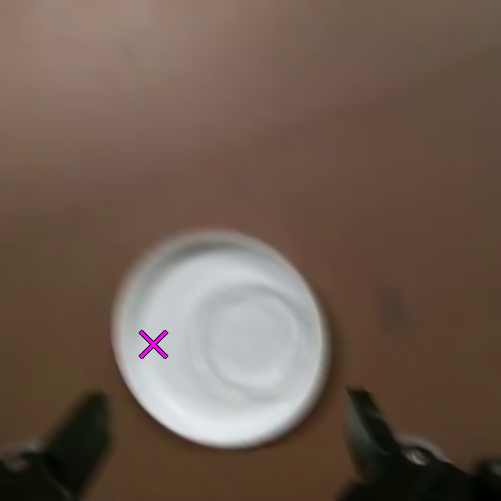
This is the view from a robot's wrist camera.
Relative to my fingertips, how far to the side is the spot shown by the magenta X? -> left by 9 cm
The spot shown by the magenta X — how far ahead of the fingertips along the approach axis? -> about 22 cm
